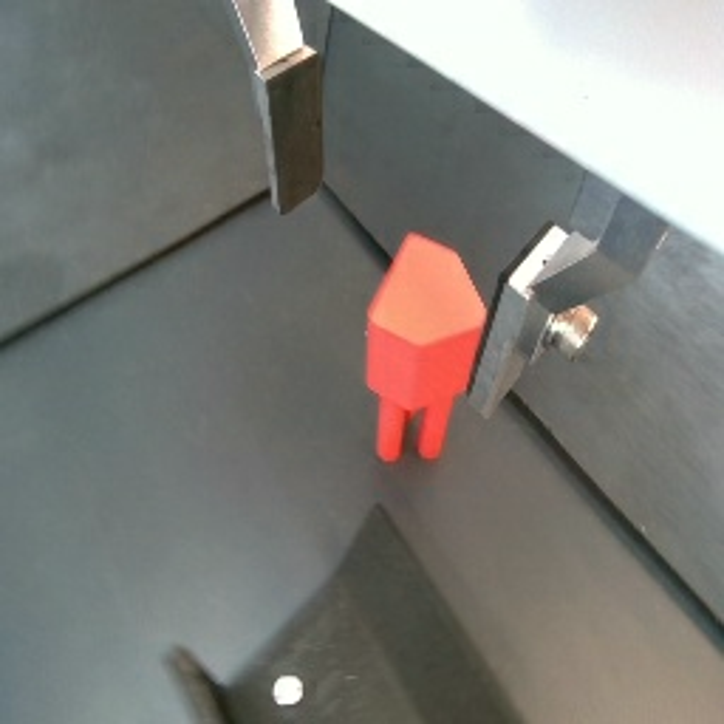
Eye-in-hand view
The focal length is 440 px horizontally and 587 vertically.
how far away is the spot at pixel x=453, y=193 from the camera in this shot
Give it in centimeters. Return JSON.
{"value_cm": 32.9}
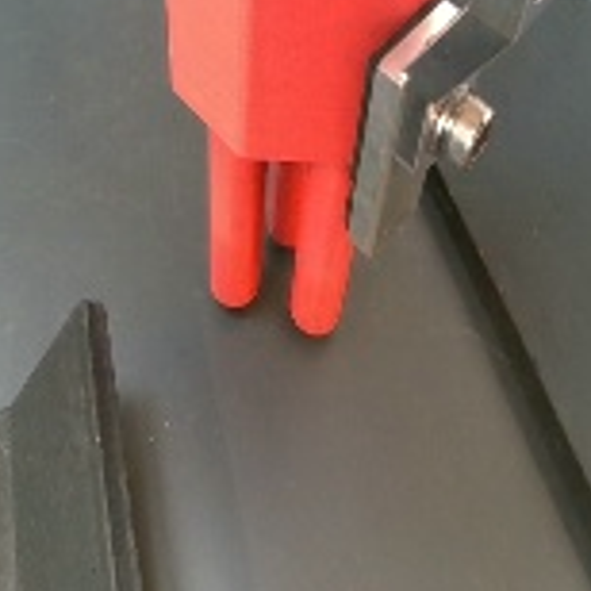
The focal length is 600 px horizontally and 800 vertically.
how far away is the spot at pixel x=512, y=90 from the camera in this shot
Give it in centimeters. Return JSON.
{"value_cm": 20.2}
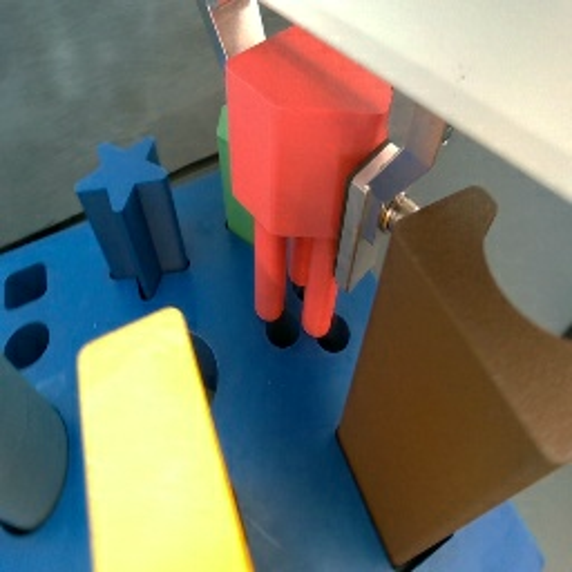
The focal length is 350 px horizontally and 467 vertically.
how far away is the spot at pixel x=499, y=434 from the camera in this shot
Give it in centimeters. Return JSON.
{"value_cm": 6.7}
